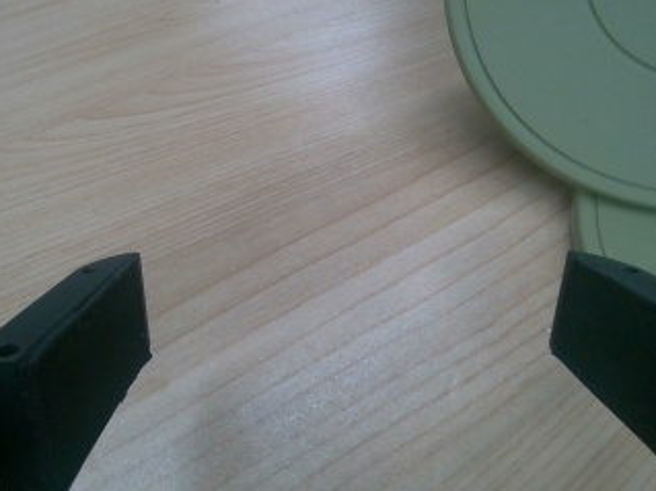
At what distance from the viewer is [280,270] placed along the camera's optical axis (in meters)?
0.147

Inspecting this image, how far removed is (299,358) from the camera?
13.2 centimetres

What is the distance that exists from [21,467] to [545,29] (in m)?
0.189

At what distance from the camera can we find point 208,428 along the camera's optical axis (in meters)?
0.121

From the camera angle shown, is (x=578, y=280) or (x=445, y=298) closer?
(x=578, y=280)

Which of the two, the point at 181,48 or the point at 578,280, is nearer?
the point at 578,280

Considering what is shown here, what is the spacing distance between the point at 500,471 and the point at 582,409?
30mm

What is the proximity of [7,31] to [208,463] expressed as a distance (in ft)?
0.767

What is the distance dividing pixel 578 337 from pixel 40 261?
15.8 centimetres

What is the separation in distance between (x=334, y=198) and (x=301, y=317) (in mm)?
47

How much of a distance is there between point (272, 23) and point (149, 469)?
20.0cm

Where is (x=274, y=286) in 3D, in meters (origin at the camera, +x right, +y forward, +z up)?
(-0.017, 0.144, -0.013)

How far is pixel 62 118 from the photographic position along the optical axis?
0.183m

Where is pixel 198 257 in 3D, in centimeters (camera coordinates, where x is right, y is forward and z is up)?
(-4.4, 14.9, -0.4)

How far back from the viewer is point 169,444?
0.119m

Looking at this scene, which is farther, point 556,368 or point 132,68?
point 132,68

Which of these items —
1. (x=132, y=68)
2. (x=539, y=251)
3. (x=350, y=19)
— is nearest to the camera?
(x=539, y=251)

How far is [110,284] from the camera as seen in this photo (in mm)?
77

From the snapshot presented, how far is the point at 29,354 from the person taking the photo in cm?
5.9

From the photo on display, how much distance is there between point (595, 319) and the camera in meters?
0.074

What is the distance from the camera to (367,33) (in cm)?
21.5

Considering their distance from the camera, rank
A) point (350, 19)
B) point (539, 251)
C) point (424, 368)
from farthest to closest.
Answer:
point (350, 19), point (539, 251), point (424, 368)

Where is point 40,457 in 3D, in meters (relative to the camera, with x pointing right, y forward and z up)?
(-0.041, 0.060, -0.030)
